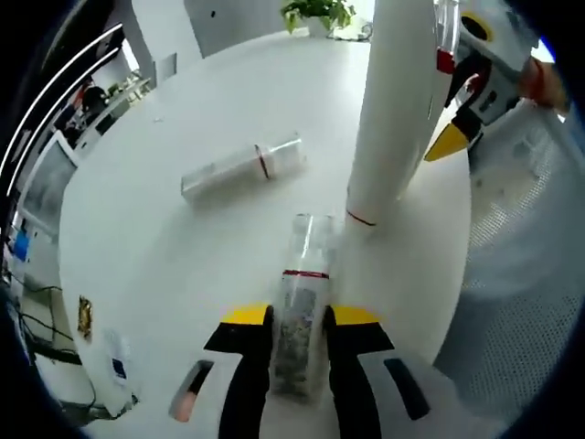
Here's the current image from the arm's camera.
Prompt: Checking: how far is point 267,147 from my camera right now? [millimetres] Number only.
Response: 165

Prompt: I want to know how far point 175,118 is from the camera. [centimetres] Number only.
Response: 30.4

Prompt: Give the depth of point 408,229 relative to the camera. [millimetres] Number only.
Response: 142

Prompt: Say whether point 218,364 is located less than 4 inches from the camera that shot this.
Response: Yes.

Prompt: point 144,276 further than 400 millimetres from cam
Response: No.

